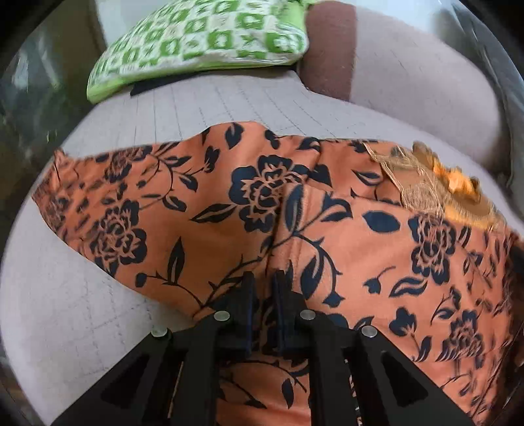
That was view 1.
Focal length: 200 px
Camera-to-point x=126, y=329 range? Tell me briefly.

It's roughly 11.4 centimeters from the lens.

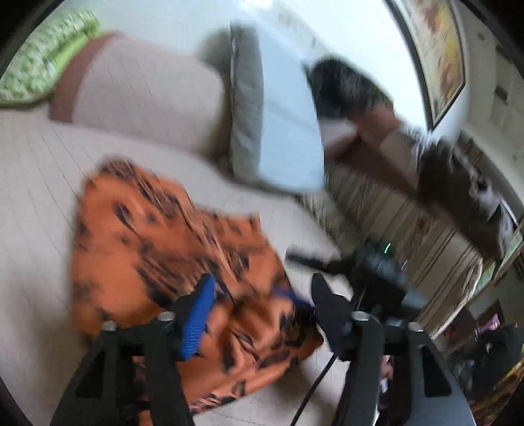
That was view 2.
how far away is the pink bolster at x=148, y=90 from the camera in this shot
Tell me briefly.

Looks like 31.0 centimeters.

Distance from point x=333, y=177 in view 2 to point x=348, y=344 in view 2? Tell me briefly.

Estimated: 77.0 centimeters.

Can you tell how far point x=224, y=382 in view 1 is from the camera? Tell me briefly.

I'd estimate 9.3 centimeters.

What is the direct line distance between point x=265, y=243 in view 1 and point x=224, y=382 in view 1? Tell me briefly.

9.3 centimeters or so.

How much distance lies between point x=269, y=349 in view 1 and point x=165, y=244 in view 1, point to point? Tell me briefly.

My estimate is 10.2 centimeters.

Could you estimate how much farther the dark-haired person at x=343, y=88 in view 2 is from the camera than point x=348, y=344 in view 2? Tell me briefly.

Just about 55.7 centimeters.

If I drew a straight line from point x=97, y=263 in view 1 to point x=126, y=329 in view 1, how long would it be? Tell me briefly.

Roughly 6.3 centimeters.

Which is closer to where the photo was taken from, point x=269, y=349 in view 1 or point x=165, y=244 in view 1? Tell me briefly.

Point x=269, y=349 in view 1 sits closer.

